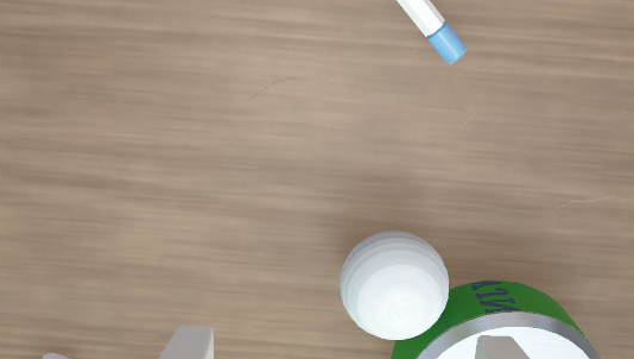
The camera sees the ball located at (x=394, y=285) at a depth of 9 inches.
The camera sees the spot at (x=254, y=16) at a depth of 9 inches.
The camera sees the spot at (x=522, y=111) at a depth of 10 inches.
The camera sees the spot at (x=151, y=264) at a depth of 11 inches.
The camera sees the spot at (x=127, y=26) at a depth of 9 inches.
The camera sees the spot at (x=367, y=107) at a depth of 10 inches.
